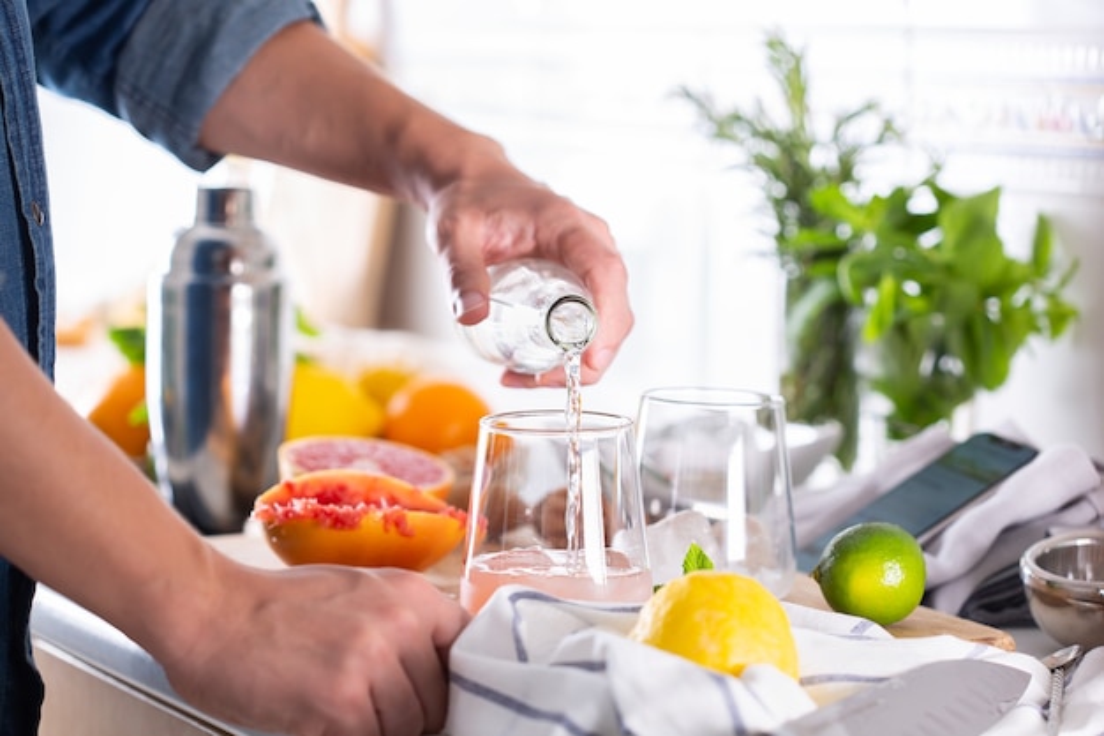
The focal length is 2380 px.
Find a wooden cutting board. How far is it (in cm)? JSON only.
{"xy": [801, 595], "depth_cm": 126.8}
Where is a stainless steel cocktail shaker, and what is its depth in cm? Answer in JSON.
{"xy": [217, 364], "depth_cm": 146.4}
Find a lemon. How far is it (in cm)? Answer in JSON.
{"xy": [718, 622], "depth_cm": 99.2}
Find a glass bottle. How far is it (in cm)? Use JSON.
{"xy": [533, 316], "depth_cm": 128.8}
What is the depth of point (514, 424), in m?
1.126
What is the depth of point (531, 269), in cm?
131.4
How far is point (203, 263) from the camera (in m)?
1.461
